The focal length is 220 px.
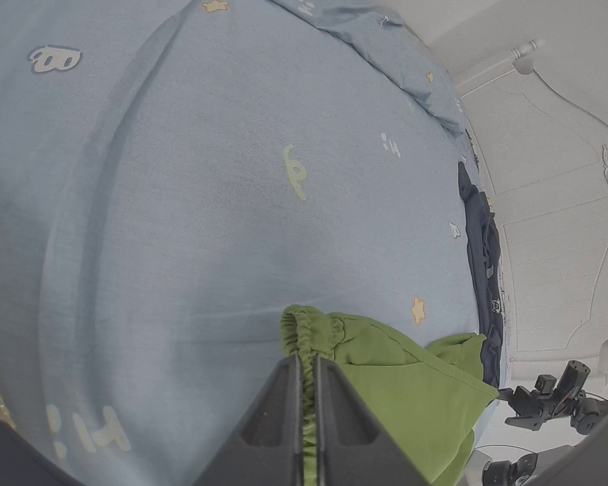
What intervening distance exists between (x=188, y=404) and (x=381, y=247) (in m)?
0.224

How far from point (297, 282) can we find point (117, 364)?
12.9 cm

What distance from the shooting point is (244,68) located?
0.182 meters

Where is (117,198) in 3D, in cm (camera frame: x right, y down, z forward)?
(-10.9, -2.6, 10.8)

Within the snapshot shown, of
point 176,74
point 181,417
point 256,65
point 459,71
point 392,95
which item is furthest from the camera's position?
point 459,71

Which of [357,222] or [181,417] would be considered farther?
[357,222]

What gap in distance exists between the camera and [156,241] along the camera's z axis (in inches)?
4.64

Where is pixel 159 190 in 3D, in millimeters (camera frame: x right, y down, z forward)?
(-90, -32, 124)

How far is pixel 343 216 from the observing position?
0.215 m

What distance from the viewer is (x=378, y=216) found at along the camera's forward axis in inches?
9.84

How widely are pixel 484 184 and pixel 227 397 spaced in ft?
3.544

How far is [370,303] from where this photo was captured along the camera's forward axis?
212 mm

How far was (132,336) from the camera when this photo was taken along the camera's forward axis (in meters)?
0.098

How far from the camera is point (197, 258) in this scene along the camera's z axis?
130mm

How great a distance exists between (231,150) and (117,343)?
0.485ft

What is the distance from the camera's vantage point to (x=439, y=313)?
0.302m

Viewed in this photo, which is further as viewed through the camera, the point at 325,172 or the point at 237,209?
the point at 325,172

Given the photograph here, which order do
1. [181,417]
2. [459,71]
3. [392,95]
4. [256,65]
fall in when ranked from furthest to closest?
[459,71]
[392,95]
[256,65]
[181,417]

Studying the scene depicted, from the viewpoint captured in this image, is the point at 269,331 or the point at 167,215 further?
the point at 269,331

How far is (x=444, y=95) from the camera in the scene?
1.627 feet

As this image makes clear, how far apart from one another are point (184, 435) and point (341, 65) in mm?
461

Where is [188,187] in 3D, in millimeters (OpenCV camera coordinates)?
(-76, -36, 135)
